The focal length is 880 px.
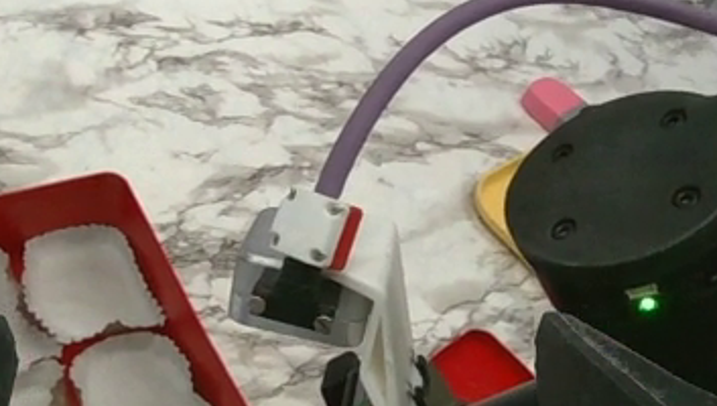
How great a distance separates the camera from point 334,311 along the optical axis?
244mm

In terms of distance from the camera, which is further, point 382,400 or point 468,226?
point 468,226

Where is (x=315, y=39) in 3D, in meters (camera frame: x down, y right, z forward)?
(-0.137, -0.037, 0.745)

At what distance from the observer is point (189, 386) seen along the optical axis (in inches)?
18.49

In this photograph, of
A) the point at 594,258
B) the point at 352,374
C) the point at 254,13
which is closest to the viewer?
the point at 594,258

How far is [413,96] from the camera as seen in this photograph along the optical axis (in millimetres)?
739

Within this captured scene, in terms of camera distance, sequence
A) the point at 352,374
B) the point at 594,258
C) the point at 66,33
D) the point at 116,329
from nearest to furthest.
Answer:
the point at 594,258 → the point at 352,374 → the point at 116,329 → the point at 66,33

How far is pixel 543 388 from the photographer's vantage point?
0.482 ft

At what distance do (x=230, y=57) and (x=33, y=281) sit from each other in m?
0.27

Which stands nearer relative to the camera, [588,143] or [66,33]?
[588,143]

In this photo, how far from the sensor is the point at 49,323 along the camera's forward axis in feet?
1.55

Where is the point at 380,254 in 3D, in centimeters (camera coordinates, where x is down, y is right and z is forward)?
(1.5, 0.6, 25.1)

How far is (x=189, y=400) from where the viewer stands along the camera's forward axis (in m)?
0.47

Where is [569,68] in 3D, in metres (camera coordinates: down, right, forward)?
(-0.127, 0.199, 0.846)

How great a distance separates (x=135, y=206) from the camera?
49.5cm

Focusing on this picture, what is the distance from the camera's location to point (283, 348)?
53.3 cm

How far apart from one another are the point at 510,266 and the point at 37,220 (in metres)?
0.33

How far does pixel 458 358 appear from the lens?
1.868 feet

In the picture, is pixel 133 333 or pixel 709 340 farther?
pixel 133 333

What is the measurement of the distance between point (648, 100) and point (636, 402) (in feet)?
0.42

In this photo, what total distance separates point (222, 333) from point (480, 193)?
0.24 m

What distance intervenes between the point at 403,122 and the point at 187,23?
191mm

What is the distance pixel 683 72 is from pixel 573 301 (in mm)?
779
